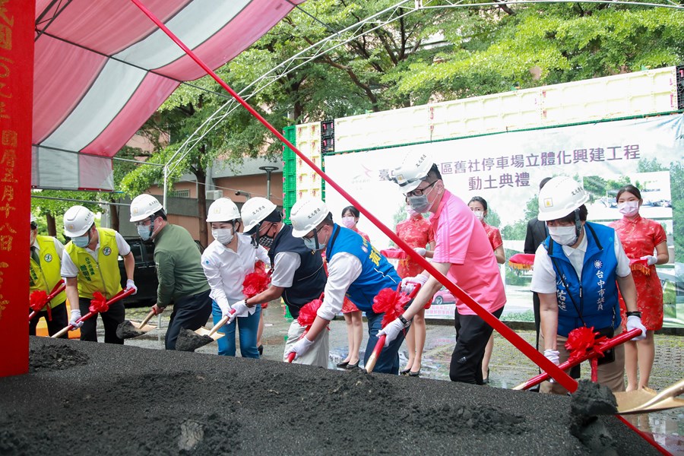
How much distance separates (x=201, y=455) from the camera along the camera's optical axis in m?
1.50

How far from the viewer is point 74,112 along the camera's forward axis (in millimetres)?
5848

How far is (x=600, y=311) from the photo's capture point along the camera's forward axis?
3.12m

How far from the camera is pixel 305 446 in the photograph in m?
1.59

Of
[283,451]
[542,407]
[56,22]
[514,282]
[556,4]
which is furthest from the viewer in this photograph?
[556,4]

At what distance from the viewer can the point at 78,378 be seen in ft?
7.95

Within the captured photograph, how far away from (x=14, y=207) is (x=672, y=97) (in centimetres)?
733

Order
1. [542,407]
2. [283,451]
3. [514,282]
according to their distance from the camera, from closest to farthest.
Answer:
[283,451] → [542,407] → [514,282]

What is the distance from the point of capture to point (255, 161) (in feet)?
79.8

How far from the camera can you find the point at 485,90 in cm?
1092

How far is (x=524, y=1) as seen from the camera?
647 centimetres

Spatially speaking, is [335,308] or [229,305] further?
[229,305]

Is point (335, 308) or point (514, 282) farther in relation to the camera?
point (514, 282)

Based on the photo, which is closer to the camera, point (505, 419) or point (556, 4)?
point (505, 419)

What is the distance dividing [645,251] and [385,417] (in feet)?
12.7

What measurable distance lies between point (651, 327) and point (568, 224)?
212 cm

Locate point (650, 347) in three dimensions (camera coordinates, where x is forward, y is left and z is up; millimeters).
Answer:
(4445, -2439, -947)

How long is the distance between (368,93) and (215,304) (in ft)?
30.5

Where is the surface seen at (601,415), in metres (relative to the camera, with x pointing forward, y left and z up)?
(1.56, -0.72, -0.52)

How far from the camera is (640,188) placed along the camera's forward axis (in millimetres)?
7188

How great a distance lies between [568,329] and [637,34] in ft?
25.1

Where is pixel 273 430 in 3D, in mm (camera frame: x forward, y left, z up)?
(1729, 212, -624)

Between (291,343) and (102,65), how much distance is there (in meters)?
3.38
